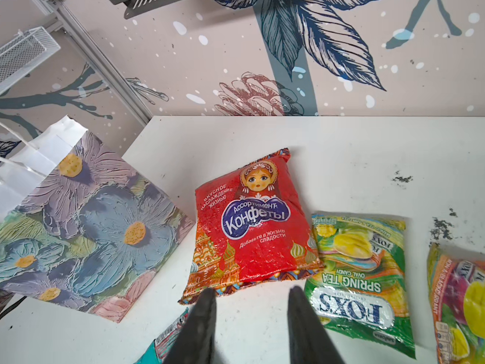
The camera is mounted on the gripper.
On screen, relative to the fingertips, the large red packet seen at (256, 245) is higher.
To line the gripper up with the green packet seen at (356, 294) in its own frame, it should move 13.3 cm to the right and 19.8 cm down.
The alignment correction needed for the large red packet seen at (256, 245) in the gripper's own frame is 0.7 cm to the right and 19.0 cm down.
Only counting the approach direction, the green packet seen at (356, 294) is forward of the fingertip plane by 14.8 cm.
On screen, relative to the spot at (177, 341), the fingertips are higher.
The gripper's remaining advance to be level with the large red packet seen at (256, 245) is 21.8 cm.
